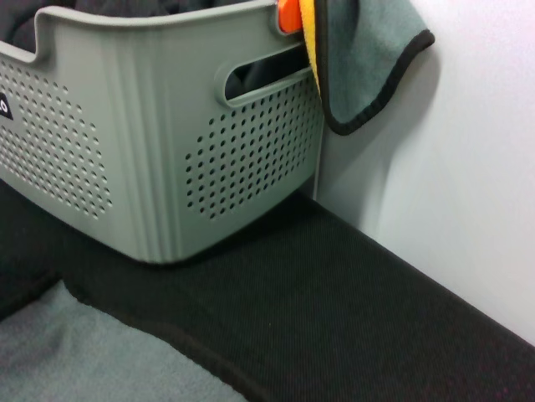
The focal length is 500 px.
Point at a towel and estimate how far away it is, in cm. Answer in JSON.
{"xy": [363, 42], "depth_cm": 38.7}
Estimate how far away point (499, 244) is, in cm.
39.0
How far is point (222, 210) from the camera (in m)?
0.401
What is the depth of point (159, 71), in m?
0.298
